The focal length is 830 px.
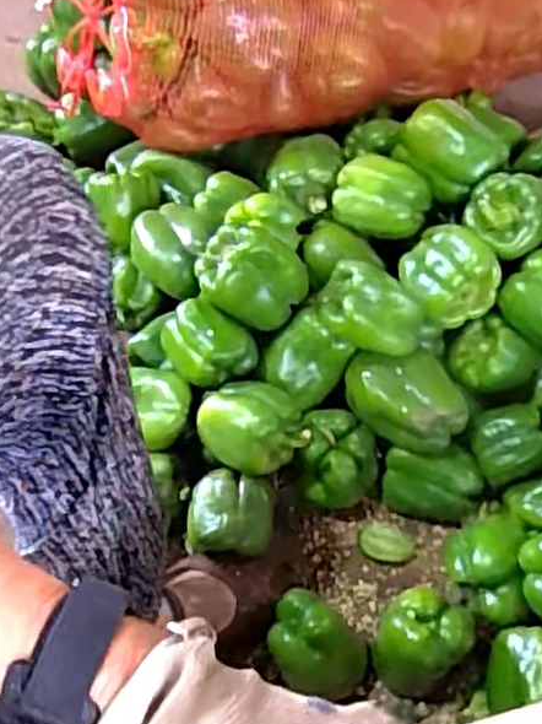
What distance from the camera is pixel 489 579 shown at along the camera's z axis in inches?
28.26

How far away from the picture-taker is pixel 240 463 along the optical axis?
0.76 m

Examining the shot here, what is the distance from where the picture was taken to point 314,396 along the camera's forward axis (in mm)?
825

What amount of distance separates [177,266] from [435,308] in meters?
0.25

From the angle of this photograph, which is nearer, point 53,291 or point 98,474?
point 53,291

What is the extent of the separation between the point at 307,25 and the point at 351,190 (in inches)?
7.24

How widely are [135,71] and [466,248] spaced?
38.7cm

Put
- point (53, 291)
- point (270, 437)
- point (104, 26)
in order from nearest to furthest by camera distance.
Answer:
point (53, 291) < point (270, 437) < point (104, 26)

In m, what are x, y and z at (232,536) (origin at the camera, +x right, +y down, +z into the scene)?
(-0.036, 0.155, 0.742)

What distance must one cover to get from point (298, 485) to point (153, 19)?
19.15 inches

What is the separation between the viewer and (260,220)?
0.83 meters

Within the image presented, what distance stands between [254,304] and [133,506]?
0.24 meters

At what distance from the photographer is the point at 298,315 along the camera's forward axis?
807 mm

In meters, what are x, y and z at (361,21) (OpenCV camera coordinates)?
(0.095, -0.364, 0.888)

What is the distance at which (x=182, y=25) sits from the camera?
2.677 ft

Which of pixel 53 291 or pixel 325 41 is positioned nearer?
pixel 53 291

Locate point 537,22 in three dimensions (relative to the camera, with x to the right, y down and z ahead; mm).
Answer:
(347, -445, 1108)

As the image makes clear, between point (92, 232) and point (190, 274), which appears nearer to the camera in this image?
point (92, 232)

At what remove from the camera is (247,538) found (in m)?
0.75

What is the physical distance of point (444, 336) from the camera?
0.86 metres

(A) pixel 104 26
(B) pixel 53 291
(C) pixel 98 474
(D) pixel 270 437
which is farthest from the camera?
(A) pixel 104 26

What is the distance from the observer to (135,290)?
0.91 metres

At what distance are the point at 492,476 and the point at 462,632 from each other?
0.536 feet
